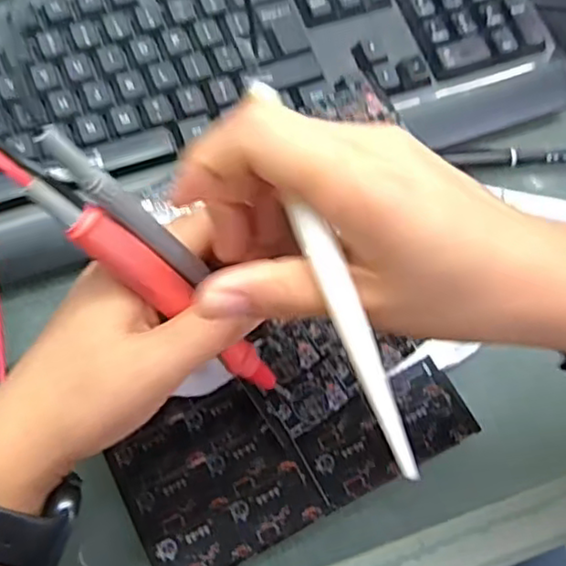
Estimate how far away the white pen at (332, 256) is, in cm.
21.4
